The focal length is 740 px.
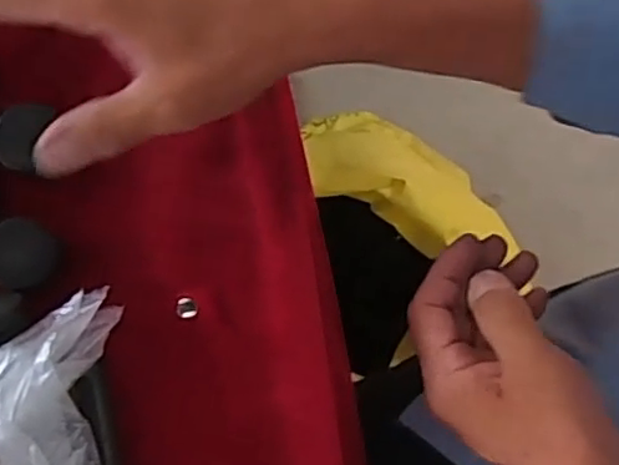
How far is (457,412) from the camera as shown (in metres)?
0.326

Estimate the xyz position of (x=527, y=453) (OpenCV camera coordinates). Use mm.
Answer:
(90, 91, 307)

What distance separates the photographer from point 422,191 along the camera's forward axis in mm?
707

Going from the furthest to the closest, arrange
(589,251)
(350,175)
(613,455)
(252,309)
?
(589,251) → (350,175) → (252,309) → (613,455)

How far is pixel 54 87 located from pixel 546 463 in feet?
0.889

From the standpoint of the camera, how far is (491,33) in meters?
0.309

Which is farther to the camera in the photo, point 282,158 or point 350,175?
point 350,175

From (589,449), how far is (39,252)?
24.8cm

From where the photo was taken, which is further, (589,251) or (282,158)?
(589,251)

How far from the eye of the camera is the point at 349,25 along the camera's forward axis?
0.300m

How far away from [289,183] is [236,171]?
0.027 metres

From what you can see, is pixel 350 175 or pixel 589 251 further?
pixel 589 251

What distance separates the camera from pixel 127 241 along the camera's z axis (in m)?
0.339

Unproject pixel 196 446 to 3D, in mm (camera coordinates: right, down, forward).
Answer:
(-48, 91, 318)

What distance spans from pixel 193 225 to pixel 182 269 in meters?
0.021

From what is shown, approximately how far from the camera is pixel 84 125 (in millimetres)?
300

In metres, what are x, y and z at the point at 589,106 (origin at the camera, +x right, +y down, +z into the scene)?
(0.136, -0.061, 0.359)

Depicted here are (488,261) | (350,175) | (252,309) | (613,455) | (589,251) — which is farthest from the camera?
(589,251)

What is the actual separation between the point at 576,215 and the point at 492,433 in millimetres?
830

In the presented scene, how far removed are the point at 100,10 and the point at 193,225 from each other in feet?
0.339

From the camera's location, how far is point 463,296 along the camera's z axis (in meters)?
0.365

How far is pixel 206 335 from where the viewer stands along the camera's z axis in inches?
13.06

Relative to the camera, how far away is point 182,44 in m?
0.285
